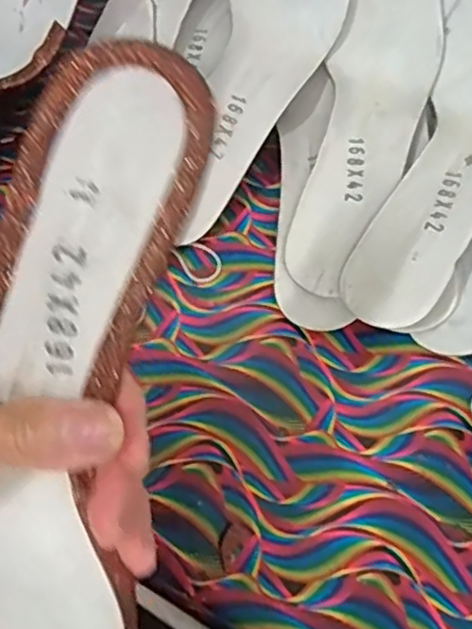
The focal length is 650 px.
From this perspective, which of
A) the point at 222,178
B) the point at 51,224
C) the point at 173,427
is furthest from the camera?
the point at 222,178

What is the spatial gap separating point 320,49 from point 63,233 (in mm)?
274

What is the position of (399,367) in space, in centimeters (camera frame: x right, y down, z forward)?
(9.1, 2.9, 36.7)

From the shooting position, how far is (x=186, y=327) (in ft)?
1.225

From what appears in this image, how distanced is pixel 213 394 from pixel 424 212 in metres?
0.155

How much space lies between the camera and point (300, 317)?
0.371 m

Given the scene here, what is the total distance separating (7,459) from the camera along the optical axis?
0.671 ft

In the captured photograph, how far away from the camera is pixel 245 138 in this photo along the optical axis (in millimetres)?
393

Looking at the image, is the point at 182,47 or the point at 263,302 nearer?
the point at 263,302

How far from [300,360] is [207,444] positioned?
70 mm

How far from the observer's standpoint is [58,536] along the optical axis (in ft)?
0.772

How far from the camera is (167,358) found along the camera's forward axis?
365 mm

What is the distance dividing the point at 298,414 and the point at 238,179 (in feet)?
0.470

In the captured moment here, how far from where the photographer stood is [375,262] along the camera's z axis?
360 millimetres

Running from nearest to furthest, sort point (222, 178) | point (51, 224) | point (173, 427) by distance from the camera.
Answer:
point (51, 224)
point (173, 427)
point (222, 178)

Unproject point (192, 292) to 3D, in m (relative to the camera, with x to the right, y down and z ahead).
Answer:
(-0.026, -0.013, 0.383)

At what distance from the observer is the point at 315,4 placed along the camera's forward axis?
0.405 meters

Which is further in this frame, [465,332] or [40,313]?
[465,332]

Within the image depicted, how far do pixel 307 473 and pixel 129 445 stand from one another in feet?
0.515

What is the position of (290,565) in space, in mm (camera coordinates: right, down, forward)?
(26, 122, 324)

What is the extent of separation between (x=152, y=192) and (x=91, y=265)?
0.029 m

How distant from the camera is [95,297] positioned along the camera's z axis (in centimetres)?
20.1

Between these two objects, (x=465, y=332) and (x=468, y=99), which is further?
(x=468, y=99)
